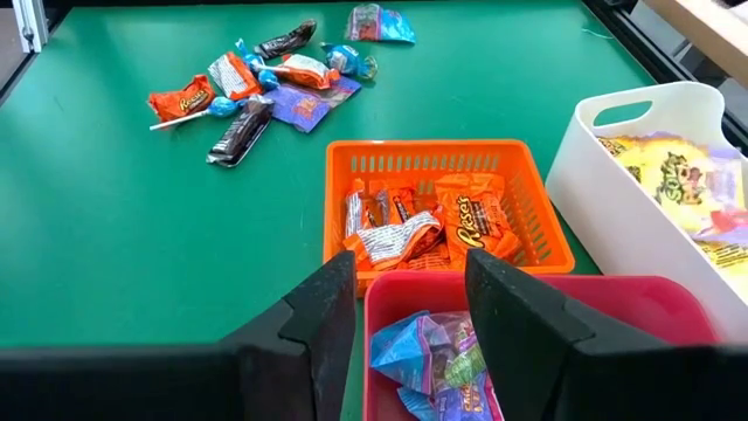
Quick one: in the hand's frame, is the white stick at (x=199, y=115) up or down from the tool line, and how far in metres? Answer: Roughly 0.012 metres up.
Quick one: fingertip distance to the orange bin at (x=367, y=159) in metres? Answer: Around 0.192 metres, I'd say.
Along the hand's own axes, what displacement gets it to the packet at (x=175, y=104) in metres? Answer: 0.198 metres to the left, 0.023 metres up and 0.276 metres forward.
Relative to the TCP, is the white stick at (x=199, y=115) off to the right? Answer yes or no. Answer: no
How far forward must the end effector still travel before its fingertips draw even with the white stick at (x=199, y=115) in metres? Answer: 0.279 metres ahead.
